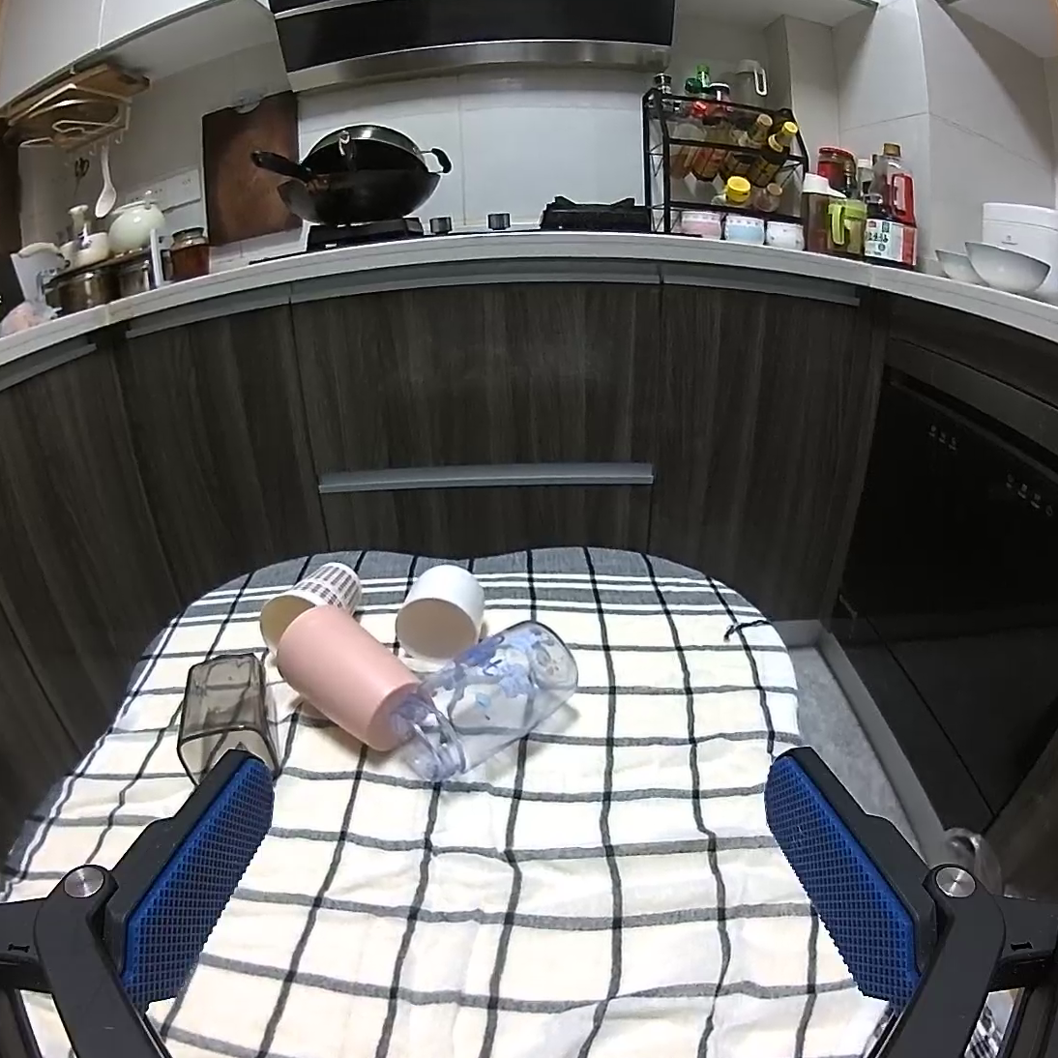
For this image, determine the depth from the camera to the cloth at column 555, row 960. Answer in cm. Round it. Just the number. 27
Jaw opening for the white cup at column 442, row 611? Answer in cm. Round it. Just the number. 6
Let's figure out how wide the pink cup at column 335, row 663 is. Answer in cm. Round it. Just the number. 7
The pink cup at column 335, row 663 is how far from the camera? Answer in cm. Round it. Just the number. 40
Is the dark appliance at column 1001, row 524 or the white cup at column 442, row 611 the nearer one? white cup
